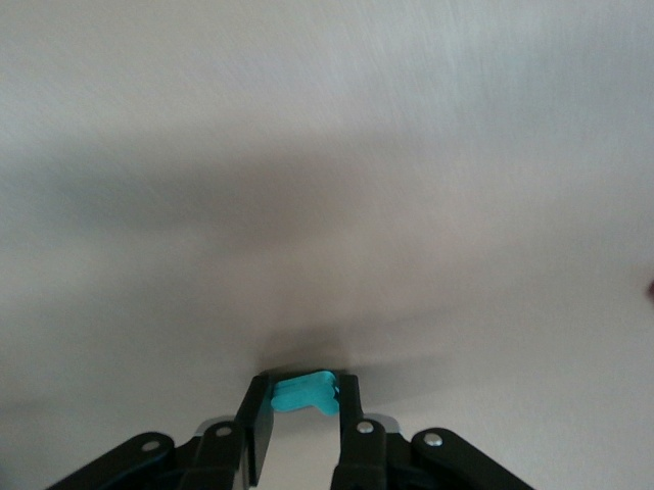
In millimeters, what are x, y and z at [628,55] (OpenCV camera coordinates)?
(97, -63, 128)

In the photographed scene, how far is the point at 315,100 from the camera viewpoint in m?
0.126

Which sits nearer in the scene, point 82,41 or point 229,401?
point 82,41

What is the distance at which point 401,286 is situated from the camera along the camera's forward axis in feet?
0.489

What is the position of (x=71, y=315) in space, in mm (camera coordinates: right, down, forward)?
(-94, 24, 143)

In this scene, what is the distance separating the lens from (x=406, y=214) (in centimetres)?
14.0

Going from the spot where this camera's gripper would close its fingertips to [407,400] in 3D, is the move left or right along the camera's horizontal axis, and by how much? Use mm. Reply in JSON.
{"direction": "right", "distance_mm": 43}

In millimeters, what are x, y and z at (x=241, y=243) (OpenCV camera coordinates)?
(-31, -2, 139)

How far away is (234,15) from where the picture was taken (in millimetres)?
116

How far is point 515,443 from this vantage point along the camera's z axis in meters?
0.180

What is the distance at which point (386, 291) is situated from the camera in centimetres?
14.9

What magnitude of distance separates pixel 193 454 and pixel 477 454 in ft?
0.257

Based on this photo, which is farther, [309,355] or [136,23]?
[309,355]

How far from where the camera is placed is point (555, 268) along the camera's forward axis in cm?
15.2

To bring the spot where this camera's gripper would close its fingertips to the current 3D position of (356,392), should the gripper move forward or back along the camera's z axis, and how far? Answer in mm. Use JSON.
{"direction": "back", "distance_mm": 20}

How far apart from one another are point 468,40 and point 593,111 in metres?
0.051

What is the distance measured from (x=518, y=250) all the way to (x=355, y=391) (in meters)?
0.080

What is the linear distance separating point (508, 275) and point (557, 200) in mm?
32

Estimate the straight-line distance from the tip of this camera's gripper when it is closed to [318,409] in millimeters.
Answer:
7

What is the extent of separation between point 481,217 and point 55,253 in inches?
5.90

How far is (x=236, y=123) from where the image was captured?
12.6cm

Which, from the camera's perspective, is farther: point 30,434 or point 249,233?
point 30,434

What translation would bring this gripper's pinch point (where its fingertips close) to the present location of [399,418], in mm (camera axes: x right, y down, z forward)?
(40, 10, 5)

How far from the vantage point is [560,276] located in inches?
6.02

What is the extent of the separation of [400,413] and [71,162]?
156mm
